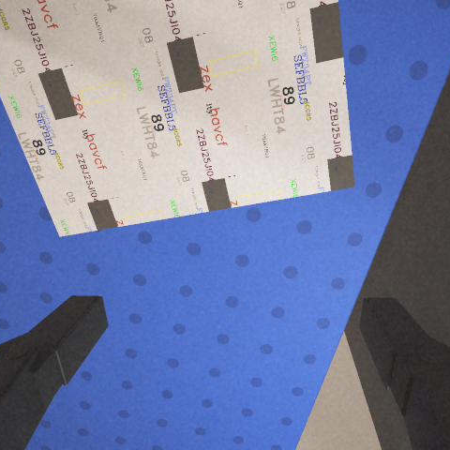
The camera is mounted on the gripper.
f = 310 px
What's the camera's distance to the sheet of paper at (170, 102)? approximately 269 millimeters
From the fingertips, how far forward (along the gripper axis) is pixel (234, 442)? approximately 190 millimeters
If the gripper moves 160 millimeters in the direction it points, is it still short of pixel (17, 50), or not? yes
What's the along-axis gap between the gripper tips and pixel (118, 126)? approximately 202 millimeters
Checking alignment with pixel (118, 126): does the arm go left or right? left
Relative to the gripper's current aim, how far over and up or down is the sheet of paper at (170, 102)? left 70 millimeters; up 67 millimeters
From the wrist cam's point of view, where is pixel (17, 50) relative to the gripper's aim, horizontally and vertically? left 197 millimeters; up 108 millimeters
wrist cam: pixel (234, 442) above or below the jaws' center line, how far down 343 millimeters
